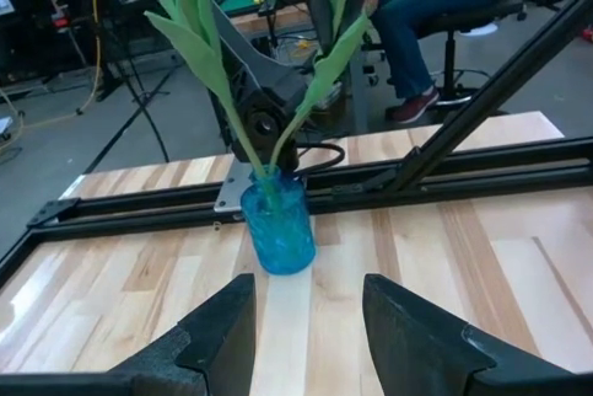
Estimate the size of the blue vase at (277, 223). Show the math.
True span ≈ 10.7 cm
Edge pixels: (268, 172), (287, 274)
Apparent span = √((287 − 268)² + (274 − 172)²) = 104 px
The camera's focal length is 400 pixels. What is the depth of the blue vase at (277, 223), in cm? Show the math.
Distance = focal length × true span / apparent span = 400 × 10.7 / 104 = 41.2 cm
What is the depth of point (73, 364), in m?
0.385
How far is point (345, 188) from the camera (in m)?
0.482
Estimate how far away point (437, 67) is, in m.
2.500
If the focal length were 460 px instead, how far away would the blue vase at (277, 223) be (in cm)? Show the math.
Distance = focal length × true span / apparent span = 460 × 10.7 / 104 = 47.3 cm
